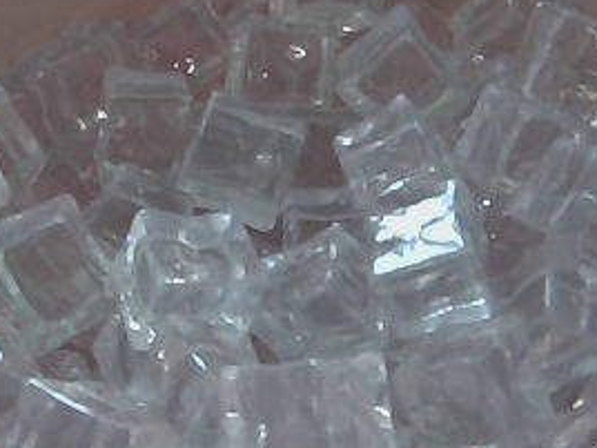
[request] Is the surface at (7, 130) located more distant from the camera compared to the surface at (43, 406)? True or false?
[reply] True
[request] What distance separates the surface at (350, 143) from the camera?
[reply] It's 0.233 m away.
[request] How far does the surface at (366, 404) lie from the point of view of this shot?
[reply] 0.179 m or so.
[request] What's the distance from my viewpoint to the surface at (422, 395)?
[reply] Roughly 0.194 m from the viewpoint.
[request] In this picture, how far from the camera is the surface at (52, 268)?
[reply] Roughly 0.206 m from the viewpoint.
